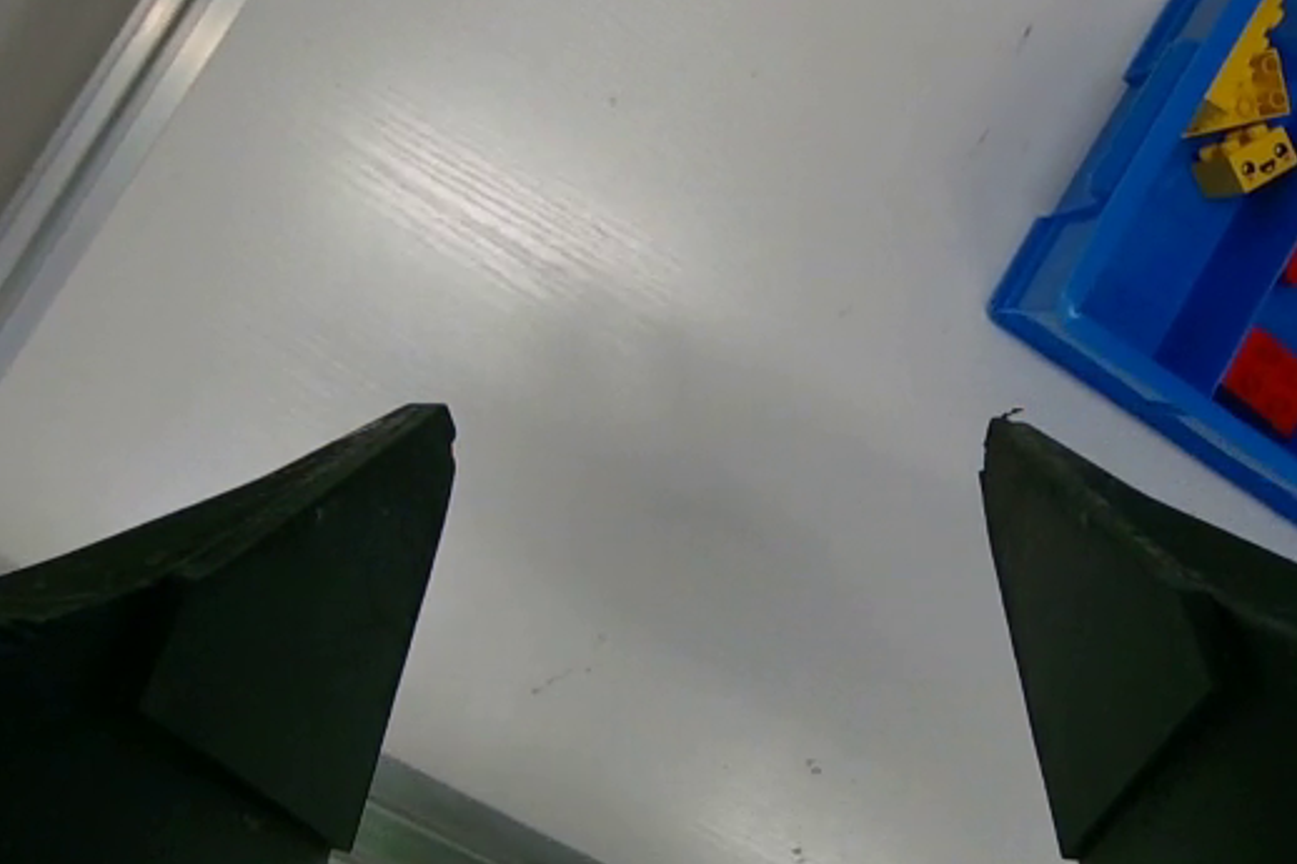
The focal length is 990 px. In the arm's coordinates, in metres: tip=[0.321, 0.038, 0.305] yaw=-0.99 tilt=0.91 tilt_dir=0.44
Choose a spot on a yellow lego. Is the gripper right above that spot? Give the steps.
Yellow lego: pixel (1248, 156)
Spot straight below the gripper: (619, 375)
Error right in the image ≈ 0.282 m
Error up in the image ≈ 0.103 m
Image right, in the arm's axes = (cos(yaw), sin(yaw)) = (cos(-0.99), sin(-0.99)) = (0.549, -0.836)
Image up, in the arm's axes = (-sin(yaw), cos(yaw)) = (0.836, 0.549)
Move = error right × image right + error up × image up = 0.282 × (0.549, -0.836) + 0.103 × (0.836, 0.549) = (0.241, -0.179) m
New position = tip + move = (0.321, 0.038) + (0.241, -0.179) = (0.562, -0.141) m
Length of the move = √(0.241² + (-0.179)²) = 0.300 m
Lined up (within 0.02 m)? 0.300 ≥ 0.02, so no
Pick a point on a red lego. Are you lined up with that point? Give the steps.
Red lego: pixel (1270, 381)
Spot straight below the gripper: (619, 375)
Error right in the image ≈ 0.290 m
Error up in the image ≈ 0.000 m
Image right, in the arm's axes = (cos(yaw), sin(yaw)) = (cos(-0.99), sin(-0.99)) = (0.549, -0.836)
Image up, in the arm's axes = (-sin(yaw), cos(yaw)) = (0.836, 0.549)
Move = error right × image right + error up × image up = 0.290 × (0.549, -0.836) + 0.000 × (0.836, 0.549) = (0.159, -0.242) m
New position = tip + move = (0.321, 0.038) + (0.159, -0.242) = (0.480, -0.204) m
Length of the move = √(0.159² + (-0.242)²) = 0.290 m
Lined up (within 0.02 m)? 0.290 ≥ 0.02, so no
